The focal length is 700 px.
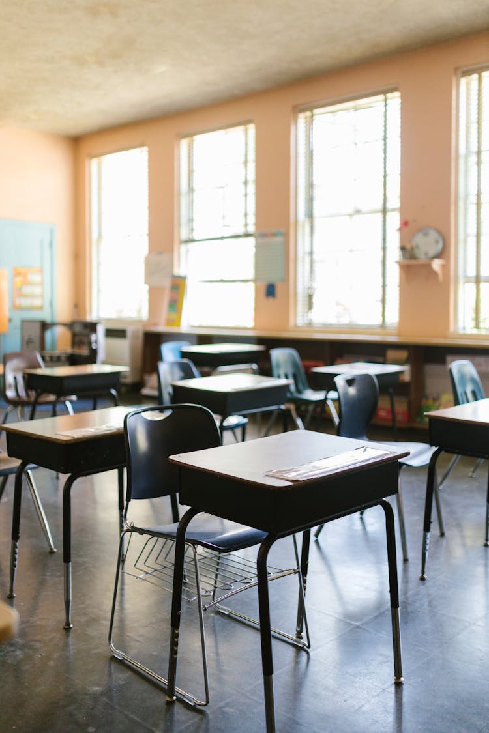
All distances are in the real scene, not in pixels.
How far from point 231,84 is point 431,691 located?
7001mm

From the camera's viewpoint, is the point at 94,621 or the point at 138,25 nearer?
the point at 94,621

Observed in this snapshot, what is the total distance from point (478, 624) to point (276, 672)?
2.90 ft

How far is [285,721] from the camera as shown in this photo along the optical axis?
210 centimetres

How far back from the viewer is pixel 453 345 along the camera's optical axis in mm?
6254

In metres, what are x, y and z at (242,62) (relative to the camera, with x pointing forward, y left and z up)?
(7.10, 0.02, 3.08)

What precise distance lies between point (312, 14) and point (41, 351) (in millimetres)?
5292

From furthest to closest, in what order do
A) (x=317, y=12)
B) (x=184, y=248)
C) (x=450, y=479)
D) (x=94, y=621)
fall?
(x=184, y=248) > (x=317, y=12) > (x=450, y=479) > (x=94, y=621)

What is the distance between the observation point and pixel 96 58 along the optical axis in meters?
7.03

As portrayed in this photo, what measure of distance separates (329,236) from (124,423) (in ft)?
18.3

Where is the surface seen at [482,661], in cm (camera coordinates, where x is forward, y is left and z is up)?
(245, -83, -103)

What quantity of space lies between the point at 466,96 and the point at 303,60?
165 centimetres

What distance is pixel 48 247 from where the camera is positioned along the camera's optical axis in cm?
1023

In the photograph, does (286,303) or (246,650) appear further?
(286,303)

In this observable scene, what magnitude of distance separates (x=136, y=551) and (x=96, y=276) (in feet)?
24.7

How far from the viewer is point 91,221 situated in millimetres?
10398

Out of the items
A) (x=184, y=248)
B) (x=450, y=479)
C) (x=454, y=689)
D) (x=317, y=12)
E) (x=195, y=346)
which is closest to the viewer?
(x=454, y=689)

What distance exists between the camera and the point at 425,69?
21.8 ft

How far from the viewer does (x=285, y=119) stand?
781 cm

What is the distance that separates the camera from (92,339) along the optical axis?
875 cm

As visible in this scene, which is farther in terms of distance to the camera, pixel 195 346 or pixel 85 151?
pixel 85 151

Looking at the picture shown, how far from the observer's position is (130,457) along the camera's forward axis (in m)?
2.53

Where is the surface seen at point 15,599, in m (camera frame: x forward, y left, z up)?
(2.98, 0.97, -0.99)
